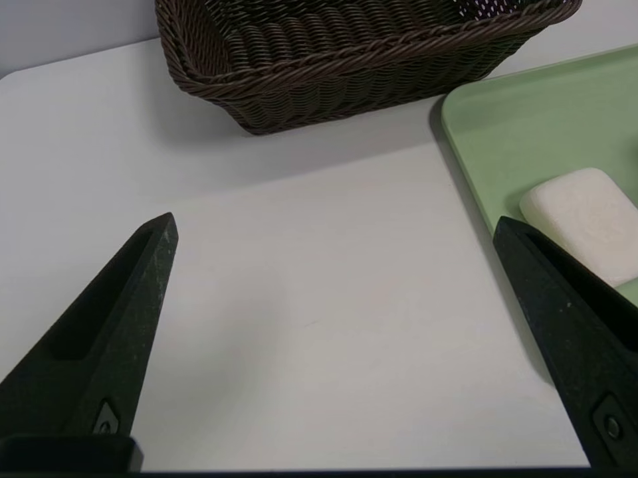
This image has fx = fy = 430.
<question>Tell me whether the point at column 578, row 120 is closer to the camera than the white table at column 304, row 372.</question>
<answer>no</answer>
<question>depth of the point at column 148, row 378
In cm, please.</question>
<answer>Depth: 30.4cm.</answer>
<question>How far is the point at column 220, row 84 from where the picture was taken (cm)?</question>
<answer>The point at column 220, row 84 sits about 28.6cm away.</answer>
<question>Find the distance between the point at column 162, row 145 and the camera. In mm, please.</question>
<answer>The camera is 395mm from the point at column 162, row 145.</answer>
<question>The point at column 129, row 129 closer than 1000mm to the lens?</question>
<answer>yes</answer>
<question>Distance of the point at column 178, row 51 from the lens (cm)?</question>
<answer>30.3cm.</answer>
